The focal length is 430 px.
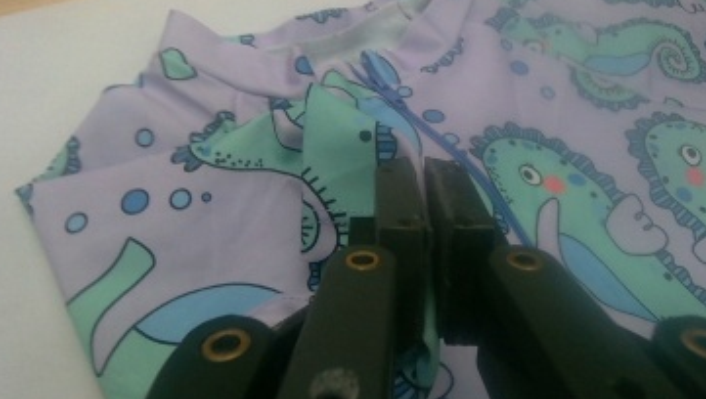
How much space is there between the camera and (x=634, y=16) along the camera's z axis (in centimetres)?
21.4

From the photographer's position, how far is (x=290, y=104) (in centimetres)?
15.1

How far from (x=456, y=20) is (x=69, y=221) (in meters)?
0.170

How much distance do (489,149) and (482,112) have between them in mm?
20

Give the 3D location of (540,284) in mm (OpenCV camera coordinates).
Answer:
(30, 14, 67)

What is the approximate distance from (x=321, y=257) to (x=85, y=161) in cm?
8.5

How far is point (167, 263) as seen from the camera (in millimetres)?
123

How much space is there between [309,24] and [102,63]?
0.085 meters

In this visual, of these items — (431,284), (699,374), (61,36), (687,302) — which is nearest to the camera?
(699,374)

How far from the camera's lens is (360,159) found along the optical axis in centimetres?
11.5

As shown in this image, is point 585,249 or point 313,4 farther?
point 313,4

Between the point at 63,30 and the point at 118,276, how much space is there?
124 millimetres

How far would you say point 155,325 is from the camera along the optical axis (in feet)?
0.367

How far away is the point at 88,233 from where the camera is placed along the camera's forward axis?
0.423 ft

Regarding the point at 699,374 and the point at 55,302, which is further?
the point at 55,302

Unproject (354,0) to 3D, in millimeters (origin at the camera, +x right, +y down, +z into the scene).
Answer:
(1, -99, 210)

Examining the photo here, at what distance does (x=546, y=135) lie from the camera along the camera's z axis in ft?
0.535

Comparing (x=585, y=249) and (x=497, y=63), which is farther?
(x=497, y=63)

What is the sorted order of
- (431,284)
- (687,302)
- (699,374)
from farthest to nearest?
(687,302) → (431,284) → (699,374)

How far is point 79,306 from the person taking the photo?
122mm

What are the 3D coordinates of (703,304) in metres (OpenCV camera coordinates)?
(0.118, 0.035, 0.137)

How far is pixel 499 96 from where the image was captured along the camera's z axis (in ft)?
0.564
